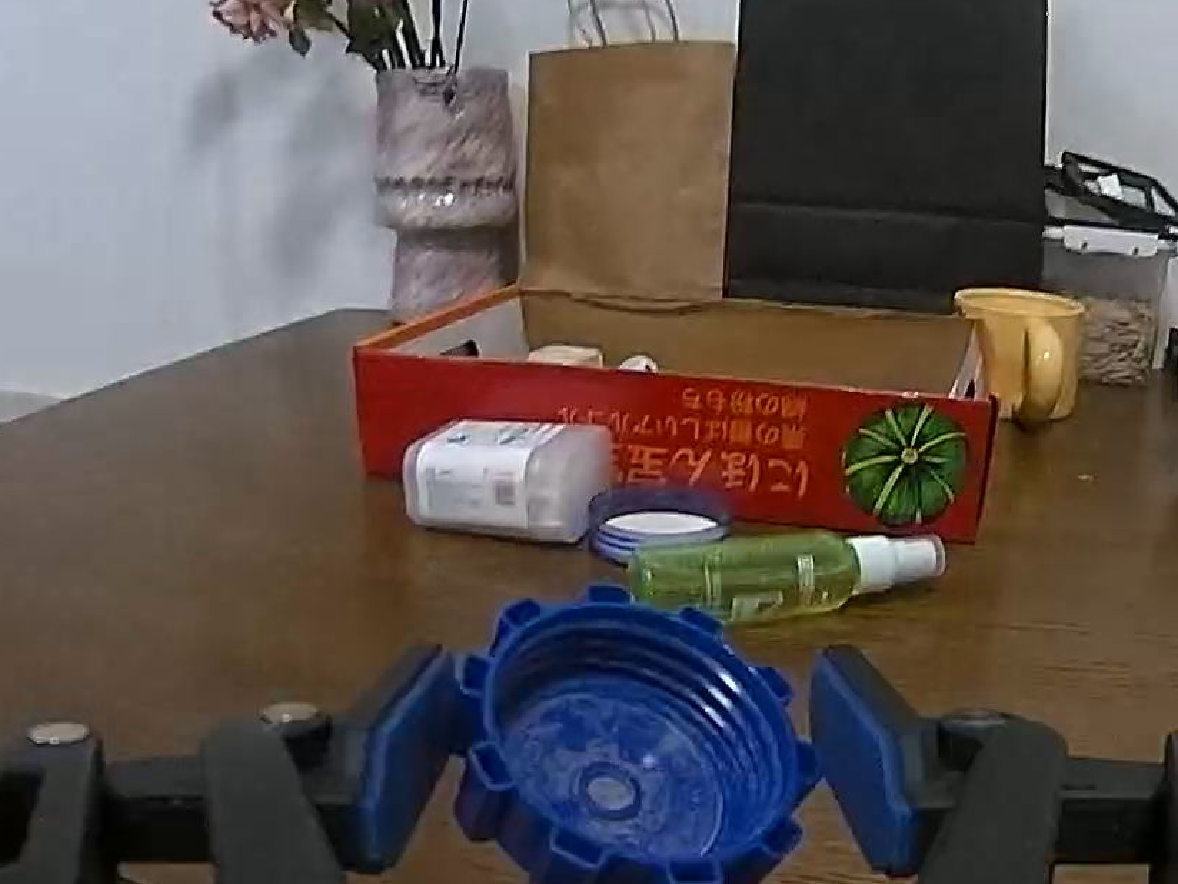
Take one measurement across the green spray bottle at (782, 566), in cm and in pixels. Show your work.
True span: about 3.4 cm
Edges: (779, 532), (787, 619)
Apparent span = sqrt((787 - 779)^2 + (619 - 532)^2) = 87 px
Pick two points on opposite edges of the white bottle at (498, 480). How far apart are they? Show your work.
True span: about 9.6 cm
Edges: (403, 475), (610, 487)
Apparent span = sqrt((610 - 403)^2 + (487 - 475)^2) = 207 px
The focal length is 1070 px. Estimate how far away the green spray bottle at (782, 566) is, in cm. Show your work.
Depth = focal length * true span / apparent span = 1070 * 3.4 / 87 = 41.8 cm
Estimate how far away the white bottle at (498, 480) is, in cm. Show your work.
Depth = focal length * true span / apparent span = 1070 * 9.6 / 207 = 49.6 cm
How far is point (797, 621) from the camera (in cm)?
41.0
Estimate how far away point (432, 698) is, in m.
0.117
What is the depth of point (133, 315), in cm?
123.4
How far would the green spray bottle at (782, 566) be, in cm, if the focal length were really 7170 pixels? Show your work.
Depth = focal length * true span / apparent span = 7170 * 3.4 / 87 = 280.2 cm
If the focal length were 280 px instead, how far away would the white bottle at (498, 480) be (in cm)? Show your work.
Depth = focal length * true span / apparent span = 280 * 9.6 / 207 = 13.0 cm
